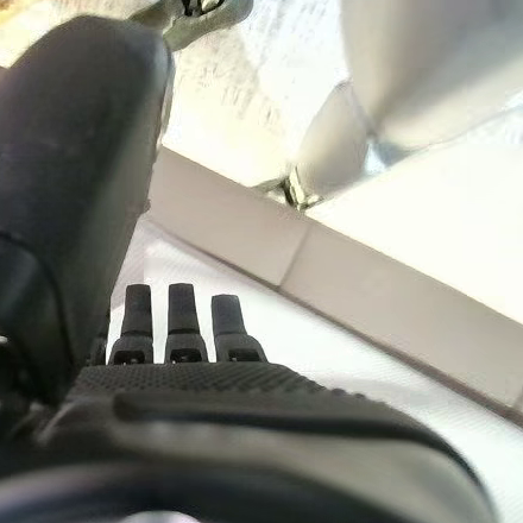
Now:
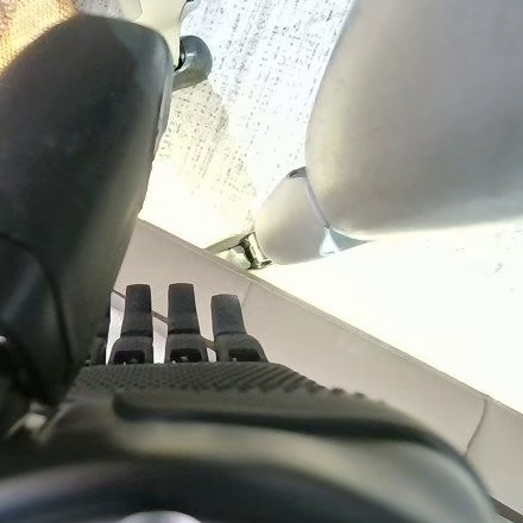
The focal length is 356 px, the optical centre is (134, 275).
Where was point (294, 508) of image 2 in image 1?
on the gripper
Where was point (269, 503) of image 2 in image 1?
on the gripper
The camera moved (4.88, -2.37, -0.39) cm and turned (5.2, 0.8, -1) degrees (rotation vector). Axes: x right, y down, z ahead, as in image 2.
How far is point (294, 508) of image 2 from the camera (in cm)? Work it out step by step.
In image 1: it moves with the camera, so can't triangulate
Depth by eye ≈ 4.7 cm
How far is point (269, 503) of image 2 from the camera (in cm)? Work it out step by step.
In image 1: it moves with the camera, so can't triangulate
Depth by eye ≈ 4.7 cm
